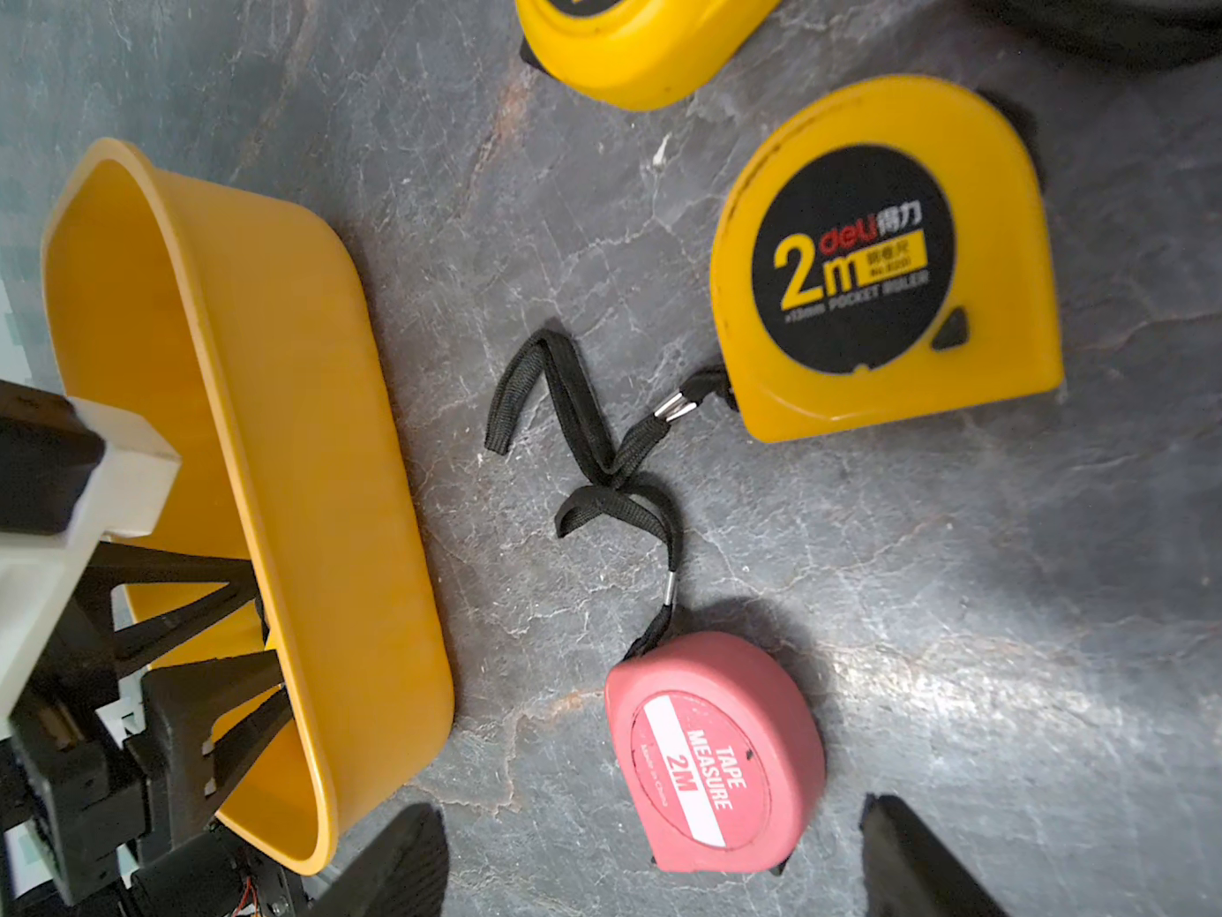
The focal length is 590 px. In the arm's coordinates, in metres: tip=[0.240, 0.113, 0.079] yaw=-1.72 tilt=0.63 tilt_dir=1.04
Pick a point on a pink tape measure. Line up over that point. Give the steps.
Pink tape measure: pixel (715, 733)
Where the gripper would land: (813, 659)
Gap right in the image: about -0.017 m
Gap up in the image: about -0.016 m
Image right, in the arm's axes = (cos(yaw), sin(yaw)) = (cos(-1.72), sin(-1.72)) = (-0.149, -0.989)
Image up, in the arm's axes = (-sin(yaw), cos(yaw)) = (0.989, -0.149)
Move = gap right * image right + gap up * image up = -0.017 * (-0.149, -0.989) + (-0.016) * (0.989, -0.149) = (-0.013, 0.019) m
Target = tip + move = (0.240, 0.113) + (-0.013, 0.019) = (0.227, 0.132) m
Length of the move = sqrt((-0.013)^2 + 0.019^2) = 0.023 m
Lined up already (within 0.02 m)? 0.023 >= 0.02, so no
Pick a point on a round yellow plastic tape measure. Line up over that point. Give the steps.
Round yellow plastic tape measure: pixel (886, 311)
Where the gripper would land: (813, 659)
Gap right in the image: about 0.017 m
Gap up in the image: about 0.079 m
Image right, in the arm's axes = (cos(yaw), sin(yaw)) = (cos(-1.72), sin(-1.72)) = (-0.149, -0.989)
Image up, in the arm's axes = (-sin(yaw), cos(yaw)) = (0.989, -0.149)
Move = gap right * image right + gap up * image up = 0.017 * (-0.149, -0.989) + 0.079 * (0.989, -0.149) = (0.076, -0.029) m
Target = tip + move = (0.240, 0.113) + (0.076, -0.029) = (0.316, 0.084) m
Length of the move = sqrt(0.076^2 + (-0.029)^2) = 0.081 m
Lined up already (within 0.02 m)? 0.081 >= 0.02, so no
